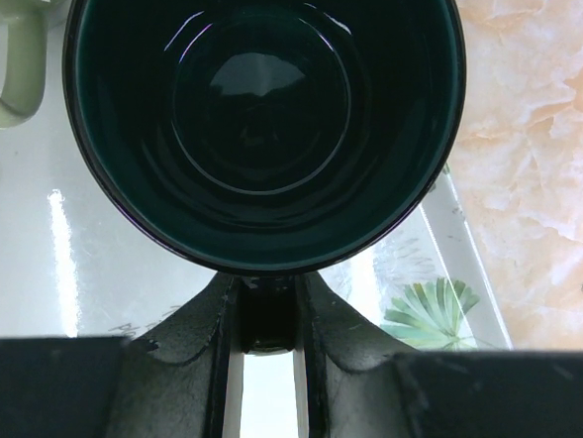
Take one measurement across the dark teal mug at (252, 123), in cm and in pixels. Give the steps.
True size ≈ 8.8 cm
Edge pixels: (71, 123), (458, 123)
Apparent size = 458 − 71 = 387 px
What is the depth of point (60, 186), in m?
0.185
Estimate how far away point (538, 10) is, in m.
0.195
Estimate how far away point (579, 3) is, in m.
0.196
